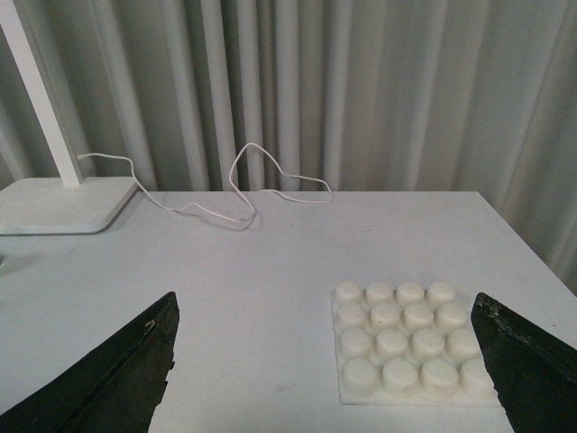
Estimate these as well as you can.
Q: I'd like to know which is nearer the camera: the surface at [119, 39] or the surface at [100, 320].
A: The surface at [100, 320].
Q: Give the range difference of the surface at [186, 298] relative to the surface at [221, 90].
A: -15.1 cm.
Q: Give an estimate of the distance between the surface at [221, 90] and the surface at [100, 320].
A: 36.0 cm.
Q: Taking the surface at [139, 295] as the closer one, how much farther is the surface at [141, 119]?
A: 19.6 cm.
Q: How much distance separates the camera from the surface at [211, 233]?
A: 50.0 cm.
